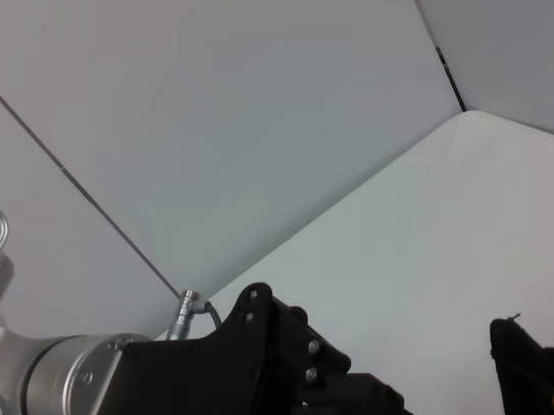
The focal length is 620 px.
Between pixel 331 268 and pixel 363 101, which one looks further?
pixel 363 101

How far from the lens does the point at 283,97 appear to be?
2.214 ft

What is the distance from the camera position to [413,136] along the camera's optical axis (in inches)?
29.14

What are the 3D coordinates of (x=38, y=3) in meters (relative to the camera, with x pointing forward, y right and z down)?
(0.569, -0.214, -0.183)

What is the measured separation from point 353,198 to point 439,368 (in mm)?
279

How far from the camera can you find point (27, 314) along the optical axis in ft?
2.225

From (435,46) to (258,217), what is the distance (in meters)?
0.281

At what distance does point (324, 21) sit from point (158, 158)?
228 mm

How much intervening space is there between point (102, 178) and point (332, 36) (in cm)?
28.6

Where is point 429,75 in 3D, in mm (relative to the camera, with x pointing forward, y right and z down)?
(719, 177, -153)

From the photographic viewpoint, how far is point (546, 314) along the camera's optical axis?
1.453ft

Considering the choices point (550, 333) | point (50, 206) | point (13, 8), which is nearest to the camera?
point (550, 333)

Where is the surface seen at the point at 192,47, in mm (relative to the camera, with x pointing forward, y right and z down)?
(626, -84, -160)

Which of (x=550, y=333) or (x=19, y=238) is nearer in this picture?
(x=550, y=333)

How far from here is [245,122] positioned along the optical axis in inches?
26.48

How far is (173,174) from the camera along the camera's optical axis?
66.9 centimetres

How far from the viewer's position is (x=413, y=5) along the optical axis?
682 millimetres

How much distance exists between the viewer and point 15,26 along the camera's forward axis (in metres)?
0.570

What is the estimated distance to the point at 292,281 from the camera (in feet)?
2.099

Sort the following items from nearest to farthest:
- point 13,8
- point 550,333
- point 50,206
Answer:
point 550,333 → point 13,8 → point 50,206

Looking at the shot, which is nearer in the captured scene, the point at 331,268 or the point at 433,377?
the point at 433,377

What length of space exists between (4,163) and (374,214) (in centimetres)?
37.3

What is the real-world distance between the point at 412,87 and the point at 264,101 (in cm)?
17.9
